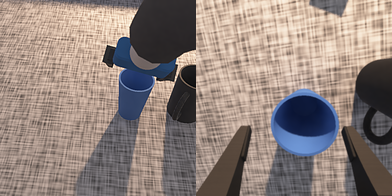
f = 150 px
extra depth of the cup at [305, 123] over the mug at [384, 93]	6.7 cm
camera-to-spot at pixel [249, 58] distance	23.2 cm
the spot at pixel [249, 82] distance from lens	24.0 cm
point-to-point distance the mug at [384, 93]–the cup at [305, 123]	10.7 cm
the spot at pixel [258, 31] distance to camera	22.3 cm
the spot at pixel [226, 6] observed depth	21.8 cm
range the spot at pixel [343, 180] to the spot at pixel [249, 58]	26.6 cm
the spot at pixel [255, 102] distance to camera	24.6 cm
